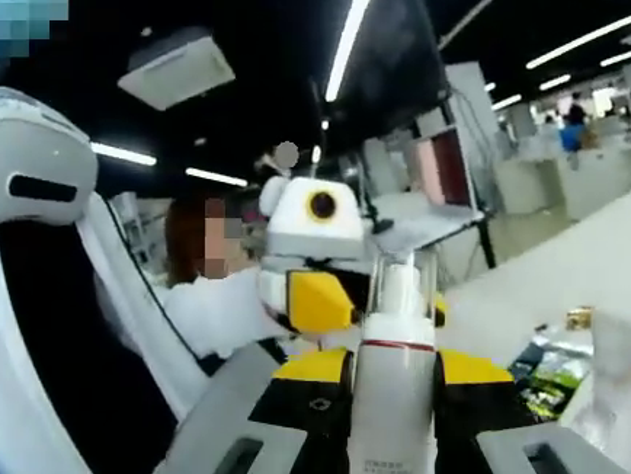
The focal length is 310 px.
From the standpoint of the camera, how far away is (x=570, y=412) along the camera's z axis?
20.8cm

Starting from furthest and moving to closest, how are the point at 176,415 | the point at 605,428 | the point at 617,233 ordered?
the point at 617,233, the point at 176,415, the point at 605,428

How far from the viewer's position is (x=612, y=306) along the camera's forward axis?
0.308 m

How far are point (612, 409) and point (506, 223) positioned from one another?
12.329 ft

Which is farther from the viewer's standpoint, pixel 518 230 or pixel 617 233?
pixel 518 230

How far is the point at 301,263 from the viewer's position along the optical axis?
227mm

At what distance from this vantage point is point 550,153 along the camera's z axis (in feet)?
7.765

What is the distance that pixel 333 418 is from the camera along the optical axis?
71mm

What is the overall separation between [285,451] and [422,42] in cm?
70.7

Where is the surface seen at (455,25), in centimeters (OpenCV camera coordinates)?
(162.8, -270.1, 292.2)

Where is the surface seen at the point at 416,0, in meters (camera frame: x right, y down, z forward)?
(0.185, -0.509, 0.492)

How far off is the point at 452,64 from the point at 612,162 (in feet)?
10.273

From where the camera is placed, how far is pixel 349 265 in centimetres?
23.9

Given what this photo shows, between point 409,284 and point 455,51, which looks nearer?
point 409,284

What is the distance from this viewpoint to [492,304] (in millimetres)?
525

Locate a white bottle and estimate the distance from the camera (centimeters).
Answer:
[387,428], 8.3 centimeters

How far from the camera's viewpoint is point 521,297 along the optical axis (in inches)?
19.55

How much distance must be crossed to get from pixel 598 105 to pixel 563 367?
4.853 metres
